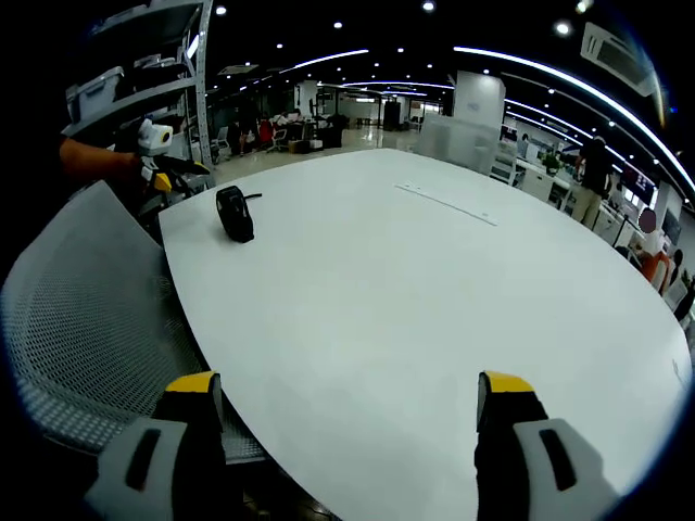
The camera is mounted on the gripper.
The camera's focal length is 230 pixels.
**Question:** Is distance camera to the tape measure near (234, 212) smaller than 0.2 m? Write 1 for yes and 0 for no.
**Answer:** 0

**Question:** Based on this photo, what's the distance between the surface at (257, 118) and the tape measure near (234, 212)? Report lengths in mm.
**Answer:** 5947 mm.

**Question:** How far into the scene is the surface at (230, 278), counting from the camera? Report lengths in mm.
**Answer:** 292 mm.

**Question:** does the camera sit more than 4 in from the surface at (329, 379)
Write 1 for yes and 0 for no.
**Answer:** 1

